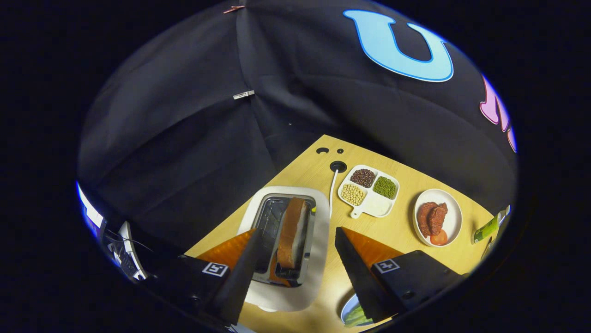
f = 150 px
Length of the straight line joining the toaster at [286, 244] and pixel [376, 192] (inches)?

13.2 in.

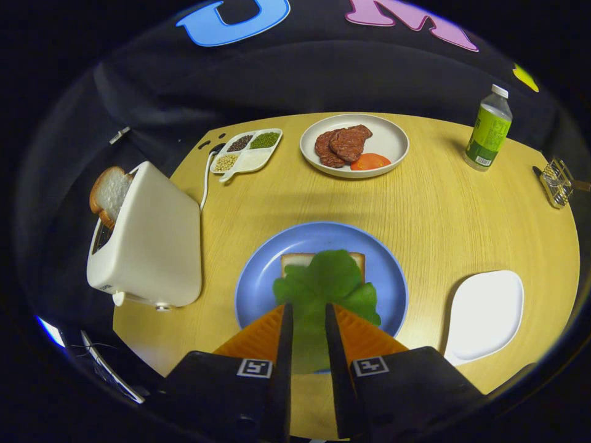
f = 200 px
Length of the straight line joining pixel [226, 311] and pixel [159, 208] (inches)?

7.5 in.

